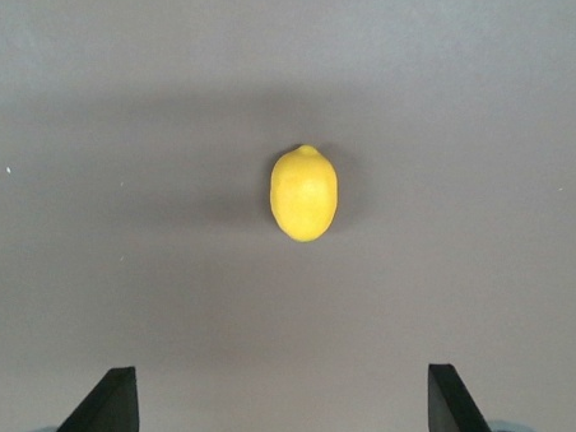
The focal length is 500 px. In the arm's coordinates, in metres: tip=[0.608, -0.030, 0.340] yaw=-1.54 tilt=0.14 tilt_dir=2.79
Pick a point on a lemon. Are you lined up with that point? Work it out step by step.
Lemon: at (305, 179)
Going straight down, the gripper lands at: (316, 183)
Gap right in the picture ≈ -0.010 m
Gap up in the picture ≈ 0.005 m
Picture right, in the arm's axes = (cos(yaw), sin(yaw)) = (cos(-1.54), sin(-1.54)) = (0.031, -1.000)
Picture up, in the arm's axes = (-sin(yaw), cos(yaw)) = (1.000, 0.031)
Move = gap right × picture right + gap up × picture up = -0.010 × (0.031, -1.000) + 0.005 × (1.000, 0.031) = (0.005, 0.010) m
Goal = tip + move = (0.608, -0.030) + (0.005, 0.010) = (0.613, -0.020) m
Distance to move = √(0.005² + 0.010²) = 0.011 m
Lined up (within 0.02 m)? 0.011 < 0.02, so yes
